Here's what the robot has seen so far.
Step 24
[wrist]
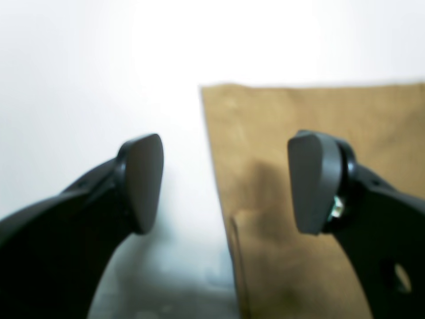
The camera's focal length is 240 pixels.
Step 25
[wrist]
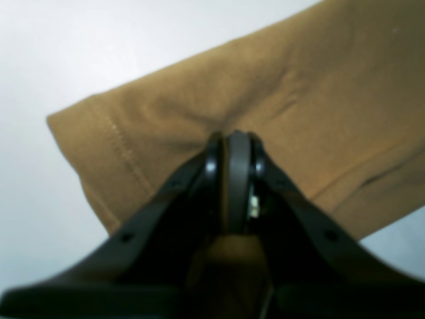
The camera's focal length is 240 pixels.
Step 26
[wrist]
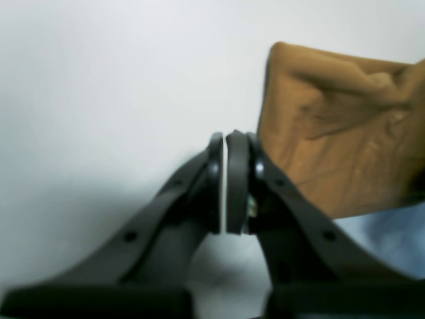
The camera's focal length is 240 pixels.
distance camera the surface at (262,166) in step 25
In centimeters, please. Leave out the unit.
9.7
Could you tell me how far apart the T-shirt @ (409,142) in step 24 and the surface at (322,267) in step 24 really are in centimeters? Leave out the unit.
11.5
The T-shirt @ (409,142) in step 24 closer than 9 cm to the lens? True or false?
false
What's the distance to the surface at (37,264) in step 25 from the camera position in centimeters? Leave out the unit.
14.4
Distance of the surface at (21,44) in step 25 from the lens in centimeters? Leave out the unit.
12.5
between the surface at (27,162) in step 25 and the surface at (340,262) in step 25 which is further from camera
surface at (27,162) in step 25
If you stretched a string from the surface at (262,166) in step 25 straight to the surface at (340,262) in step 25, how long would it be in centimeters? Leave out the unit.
4.9
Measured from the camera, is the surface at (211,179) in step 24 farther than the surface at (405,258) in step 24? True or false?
true
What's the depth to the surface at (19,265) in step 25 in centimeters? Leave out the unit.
14.3
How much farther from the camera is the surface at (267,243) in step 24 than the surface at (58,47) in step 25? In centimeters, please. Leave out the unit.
5.5
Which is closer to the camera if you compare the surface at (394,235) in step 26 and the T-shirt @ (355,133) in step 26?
T-shirt @ (355,133) in step 26
